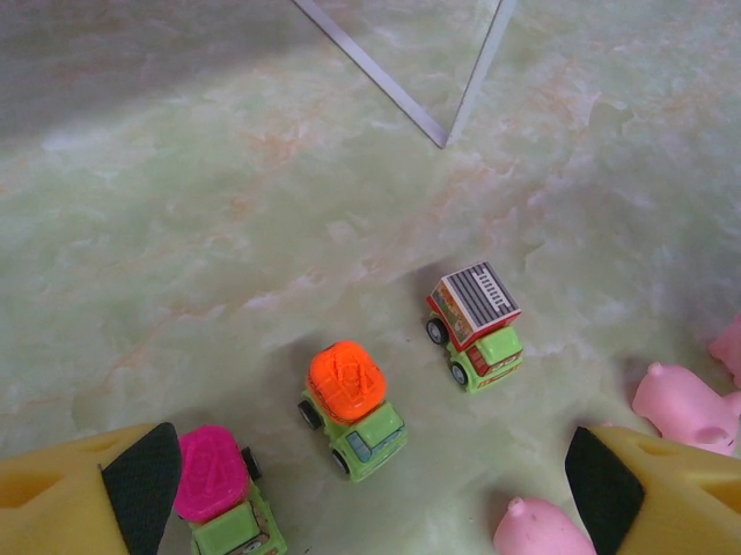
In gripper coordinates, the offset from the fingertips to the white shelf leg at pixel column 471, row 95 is two inches right, one inch up and eight inches forward.
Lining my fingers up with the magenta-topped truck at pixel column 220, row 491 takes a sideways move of two inches left.
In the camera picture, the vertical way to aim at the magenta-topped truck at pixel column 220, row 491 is down.
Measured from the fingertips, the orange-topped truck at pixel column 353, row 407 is three inches away.
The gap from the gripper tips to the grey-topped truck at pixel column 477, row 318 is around four inches.
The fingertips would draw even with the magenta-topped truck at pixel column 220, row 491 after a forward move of one inch.
